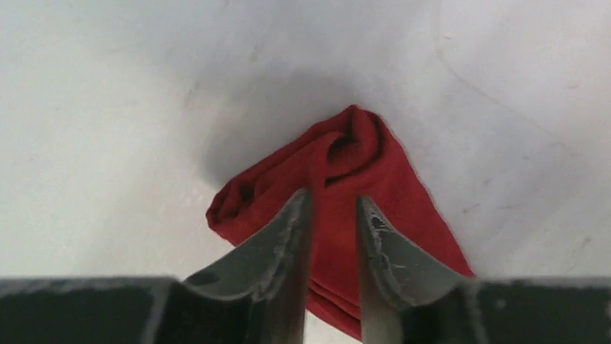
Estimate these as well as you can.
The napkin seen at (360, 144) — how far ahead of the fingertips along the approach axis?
Approximately 3.3 centimetres.
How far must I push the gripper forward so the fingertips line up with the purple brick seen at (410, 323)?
I don't see the purple brick anywhere in the frame.
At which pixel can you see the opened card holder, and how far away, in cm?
The camera can't see the opened card holder from here.
